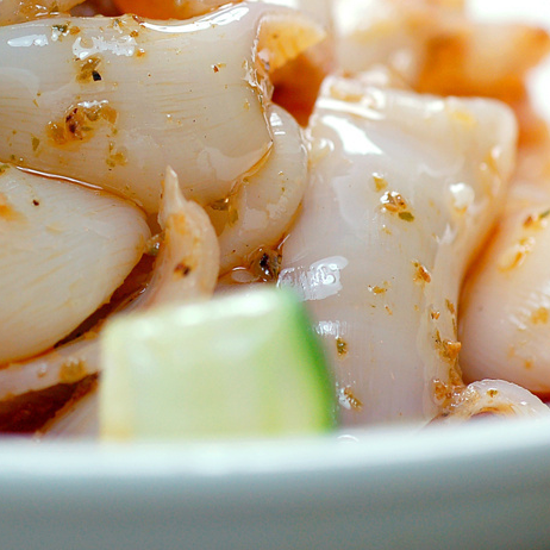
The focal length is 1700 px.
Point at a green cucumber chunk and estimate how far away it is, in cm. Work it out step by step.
Location: (214, 369)
Endpoints: (100, 377), (325, 363)
Size in the image = √((325 − 100)² + (377 − 363)²) = 225 px
Real size ≈ 1.6 cm
Distance from the camera = focal length × real size / size in the image = 1700 × 1.6 / 225 = 12.1 cm
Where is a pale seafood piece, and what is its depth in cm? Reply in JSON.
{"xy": [104, 99], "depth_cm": 15.2}
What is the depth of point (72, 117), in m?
0.152
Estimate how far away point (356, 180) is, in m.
0.161
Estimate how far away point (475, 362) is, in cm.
16.3
